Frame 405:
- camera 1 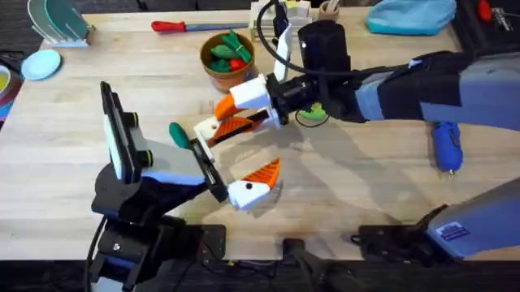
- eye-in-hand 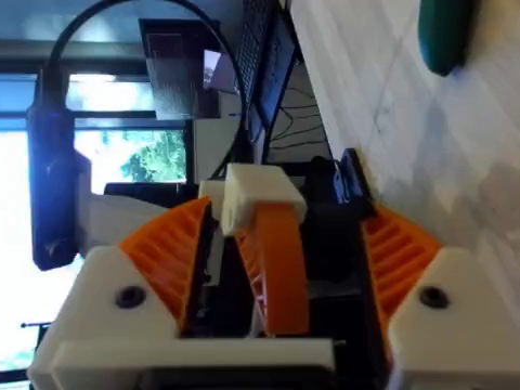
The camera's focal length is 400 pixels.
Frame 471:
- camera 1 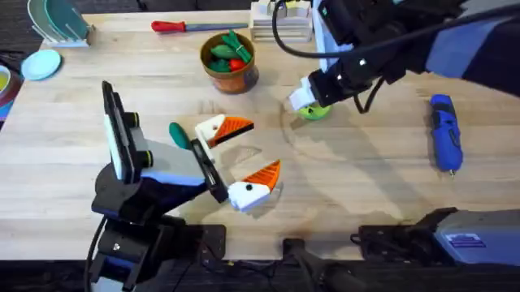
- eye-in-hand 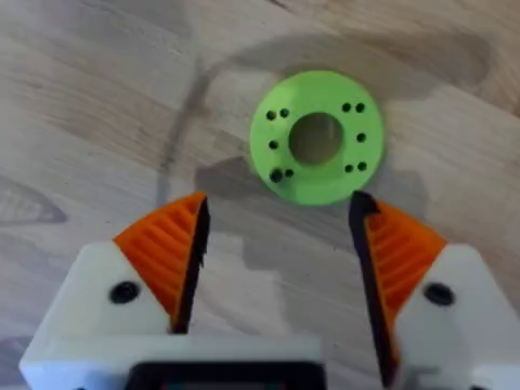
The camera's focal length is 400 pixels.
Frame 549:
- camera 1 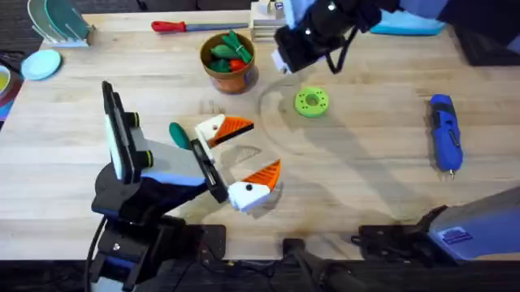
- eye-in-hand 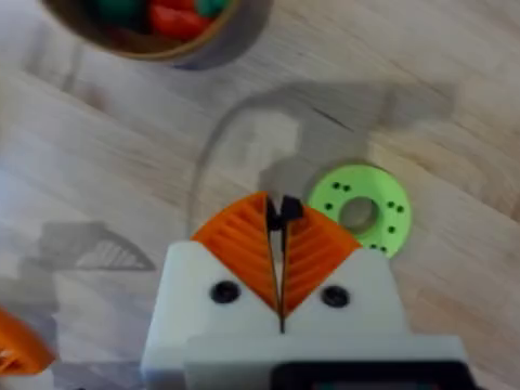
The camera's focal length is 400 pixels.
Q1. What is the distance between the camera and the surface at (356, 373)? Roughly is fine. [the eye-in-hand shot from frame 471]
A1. About 0.3 meters.

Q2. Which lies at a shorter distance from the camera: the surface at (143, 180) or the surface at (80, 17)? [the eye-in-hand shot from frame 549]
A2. The surface at (80, 17).

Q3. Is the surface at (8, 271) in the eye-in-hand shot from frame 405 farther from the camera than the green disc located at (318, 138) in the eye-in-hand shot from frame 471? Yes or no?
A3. Yes.

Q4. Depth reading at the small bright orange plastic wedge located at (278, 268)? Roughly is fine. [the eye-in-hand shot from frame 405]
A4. About 0.2 meters.

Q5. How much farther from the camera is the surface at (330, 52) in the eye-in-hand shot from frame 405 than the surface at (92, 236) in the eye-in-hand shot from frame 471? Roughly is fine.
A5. 0.3 meters.

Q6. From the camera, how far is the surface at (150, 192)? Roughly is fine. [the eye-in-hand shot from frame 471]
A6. About 0.3 meters.

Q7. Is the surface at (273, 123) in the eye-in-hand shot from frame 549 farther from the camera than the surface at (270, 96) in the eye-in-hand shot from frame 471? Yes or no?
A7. Yes.

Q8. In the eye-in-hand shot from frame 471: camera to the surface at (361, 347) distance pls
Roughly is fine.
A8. About 0.3 meters.

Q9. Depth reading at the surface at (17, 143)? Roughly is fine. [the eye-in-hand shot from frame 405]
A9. About 3.3 meters.

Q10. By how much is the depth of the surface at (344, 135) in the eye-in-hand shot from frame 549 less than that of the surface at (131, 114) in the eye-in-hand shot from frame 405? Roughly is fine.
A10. 3.0 meters.

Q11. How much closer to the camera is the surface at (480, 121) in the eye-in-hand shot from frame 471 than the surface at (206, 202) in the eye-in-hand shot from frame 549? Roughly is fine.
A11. 0.1 meters.

